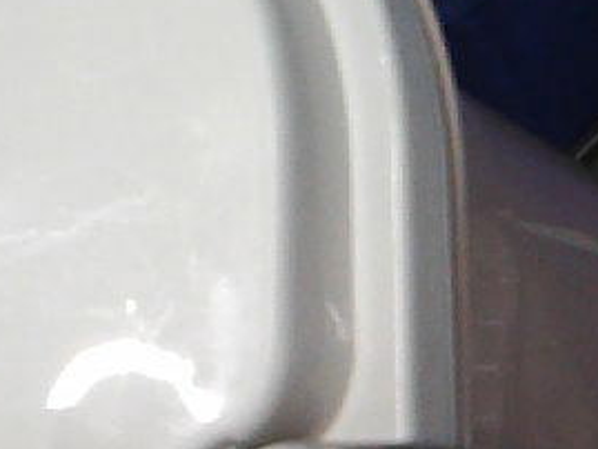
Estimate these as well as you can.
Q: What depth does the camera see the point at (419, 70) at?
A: ~12.6 centimeters
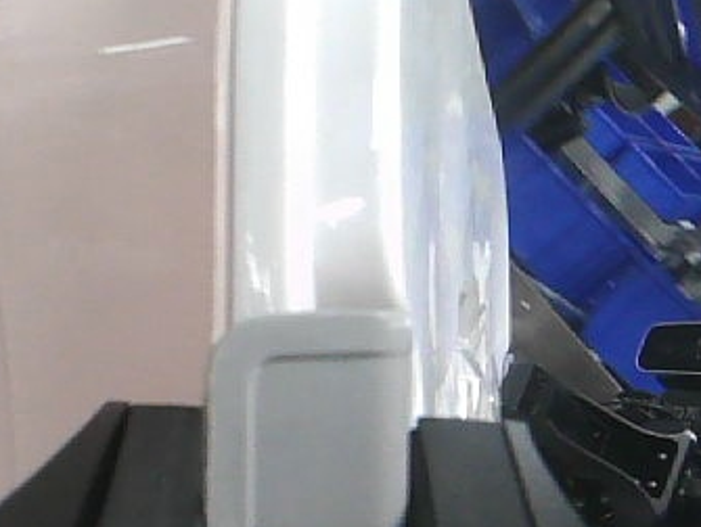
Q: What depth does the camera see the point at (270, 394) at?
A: ~9.0 centimeters
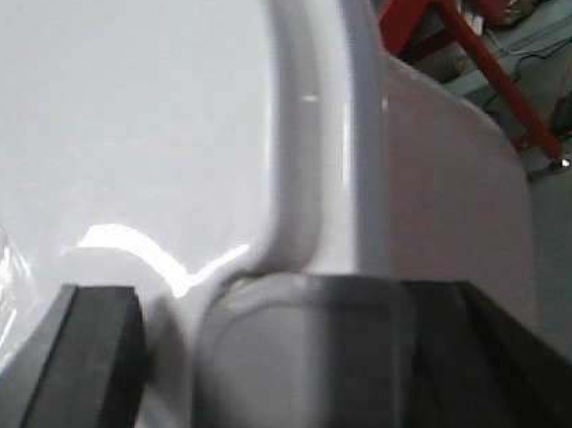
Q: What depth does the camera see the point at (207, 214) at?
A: ~11.5 centimeters
